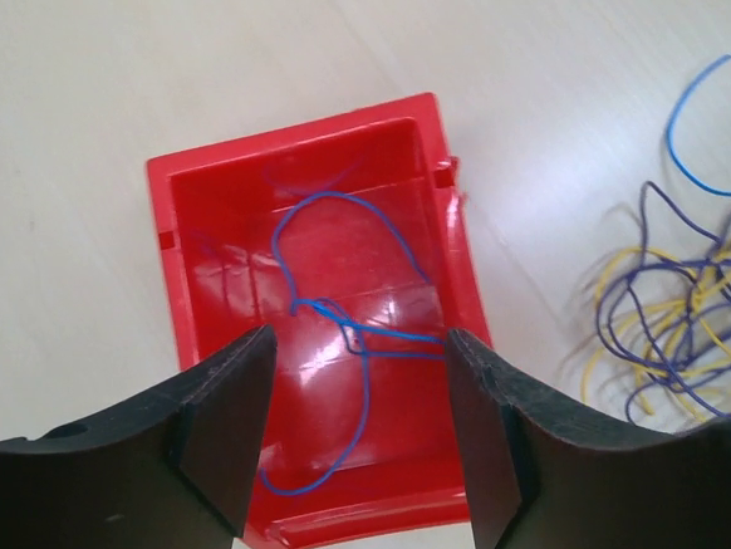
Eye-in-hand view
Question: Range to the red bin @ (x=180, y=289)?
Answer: 19.4 centimetres

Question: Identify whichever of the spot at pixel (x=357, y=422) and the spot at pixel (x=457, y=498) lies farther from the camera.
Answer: the spot at pixel (x=357, y=422)

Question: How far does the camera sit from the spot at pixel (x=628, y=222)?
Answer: 25.1 centimetres

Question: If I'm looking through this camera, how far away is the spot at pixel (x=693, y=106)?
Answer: 25.2 centimetres

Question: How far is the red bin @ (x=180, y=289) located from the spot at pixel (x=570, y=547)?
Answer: 16.9 centimetres

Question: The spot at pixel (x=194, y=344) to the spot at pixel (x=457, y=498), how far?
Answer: 12.7 centimetres

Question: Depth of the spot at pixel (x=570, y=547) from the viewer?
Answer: 5.9 centimetres

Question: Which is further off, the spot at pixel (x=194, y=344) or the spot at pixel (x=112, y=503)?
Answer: the spot at pixel (x=194, y=344)

